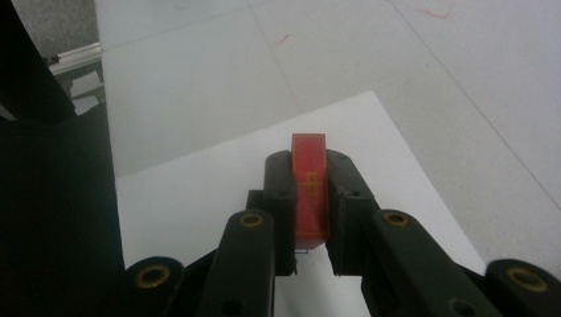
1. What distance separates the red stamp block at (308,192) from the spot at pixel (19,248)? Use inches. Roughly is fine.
6 in.
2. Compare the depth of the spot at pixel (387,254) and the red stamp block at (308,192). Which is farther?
The red stamp block at (308,192).
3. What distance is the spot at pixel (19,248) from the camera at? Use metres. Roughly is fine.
0.14 m.
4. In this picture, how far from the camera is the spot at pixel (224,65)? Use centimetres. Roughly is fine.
18 cm.
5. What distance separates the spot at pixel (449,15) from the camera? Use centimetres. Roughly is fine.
19 cm.
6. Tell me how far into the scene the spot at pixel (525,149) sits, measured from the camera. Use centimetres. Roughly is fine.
15 cm.
